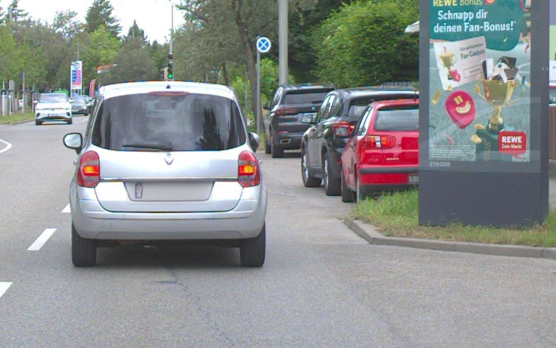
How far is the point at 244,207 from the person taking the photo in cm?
1541

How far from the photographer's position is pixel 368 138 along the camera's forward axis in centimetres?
2630

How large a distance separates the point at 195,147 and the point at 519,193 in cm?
485

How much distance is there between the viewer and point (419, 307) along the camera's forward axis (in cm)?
1370

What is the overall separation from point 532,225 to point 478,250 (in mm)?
1075

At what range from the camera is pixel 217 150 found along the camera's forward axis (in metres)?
15.5

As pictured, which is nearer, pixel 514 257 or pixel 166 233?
pixel 166 233

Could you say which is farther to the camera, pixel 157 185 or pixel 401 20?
pixel 401 20

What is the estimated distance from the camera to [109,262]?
1627 centimetres

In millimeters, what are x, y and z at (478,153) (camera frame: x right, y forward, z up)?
(2024, 19547, 204)

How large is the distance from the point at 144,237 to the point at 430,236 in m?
4.42

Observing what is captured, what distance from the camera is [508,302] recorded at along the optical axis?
14147 mm

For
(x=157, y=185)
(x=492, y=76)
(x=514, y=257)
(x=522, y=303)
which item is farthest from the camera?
(x=492, y=76)

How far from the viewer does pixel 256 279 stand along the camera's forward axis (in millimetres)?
15416

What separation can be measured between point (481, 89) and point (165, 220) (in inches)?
208

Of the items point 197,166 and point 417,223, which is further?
point 417,223

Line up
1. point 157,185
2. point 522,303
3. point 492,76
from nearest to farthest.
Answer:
1. point 522,303
2. point 157,185
3. point 492,76

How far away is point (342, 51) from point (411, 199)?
39.3 meters

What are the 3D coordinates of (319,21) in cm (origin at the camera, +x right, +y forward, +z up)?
(148, 6853, 540)

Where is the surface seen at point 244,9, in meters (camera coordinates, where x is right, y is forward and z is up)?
(-1.05, 60.30, 5.14)

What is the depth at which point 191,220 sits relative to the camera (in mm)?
15305

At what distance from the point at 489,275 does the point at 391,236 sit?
3.09 meters

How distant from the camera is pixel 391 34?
55.3 meters
